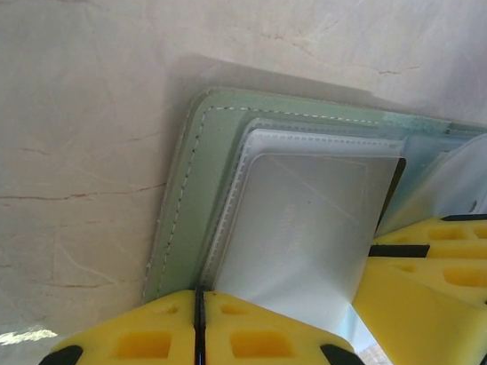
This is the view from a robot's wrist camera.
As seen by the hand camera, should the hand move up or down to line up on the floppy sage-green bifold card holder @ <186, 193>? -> up
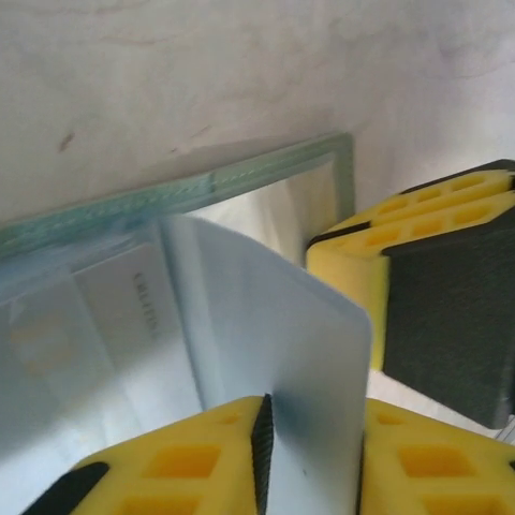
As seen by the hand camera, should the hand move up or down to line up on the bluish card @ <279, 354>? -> up
